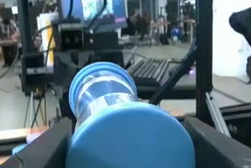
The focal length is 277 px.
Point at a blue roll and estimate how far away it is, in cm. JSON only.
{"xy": [121, 142], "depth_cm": 8.7}
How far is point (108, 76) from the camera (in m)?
0.14
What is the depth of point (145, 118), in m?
0.09
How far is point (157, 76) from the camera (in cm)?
105.3
